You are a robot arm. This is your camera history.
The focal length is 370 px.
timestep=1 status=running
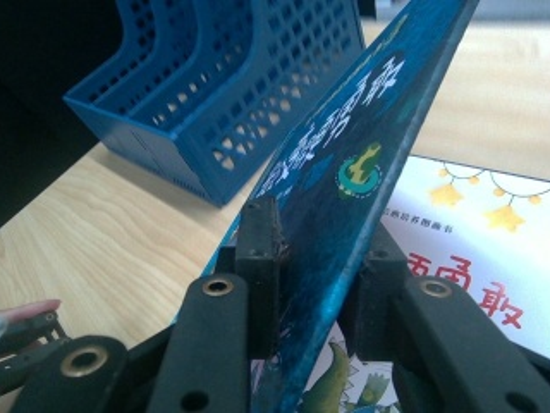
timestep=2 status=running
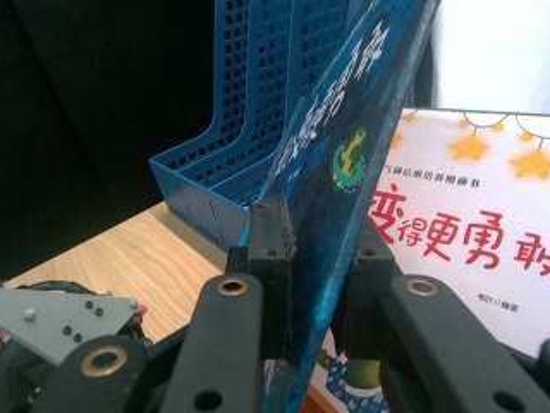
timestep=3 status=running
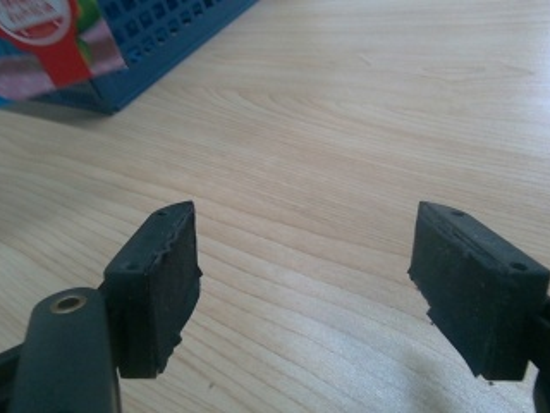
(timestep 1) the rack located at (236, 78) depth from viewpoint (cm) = 31.6
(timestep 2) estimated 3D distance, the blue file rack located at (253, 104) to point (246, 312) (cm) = 46.5
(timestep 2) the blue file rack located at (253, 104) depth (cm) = 50.4
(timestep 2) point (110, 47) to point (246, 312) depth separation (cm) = 103.3
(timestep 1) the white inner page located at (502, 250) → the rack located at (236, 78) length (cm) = 23.7
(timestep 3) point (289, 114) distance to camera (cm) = 25.0
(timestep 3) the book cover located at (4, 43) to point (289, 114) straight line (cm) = 15.6
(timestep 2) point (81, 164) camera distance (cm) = 113.9
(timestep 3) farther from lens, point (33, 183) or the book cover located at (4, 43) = point (33, 183)
